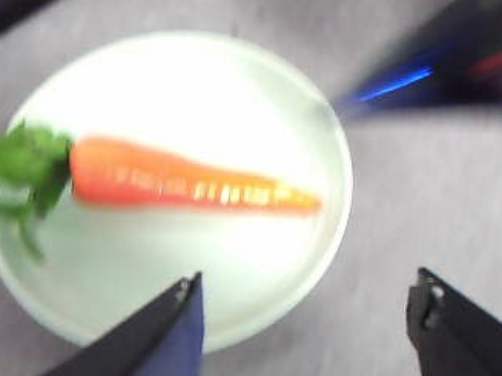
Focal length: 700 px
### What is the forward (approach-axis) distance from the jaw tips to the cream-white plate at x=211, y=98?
Along where the gripper points, the separation between its tips and the cream-white plate at x=211, y=98 is 12.6 in.

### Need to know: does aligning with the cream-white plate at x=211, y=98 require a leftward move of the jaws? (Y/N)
Y.

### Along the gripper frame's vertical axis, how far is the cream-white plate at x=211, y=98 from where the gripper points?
The gripper's vertical error to the cream-white plate at x=211, y=98, expressed in its own frame, is 2.1 in down.

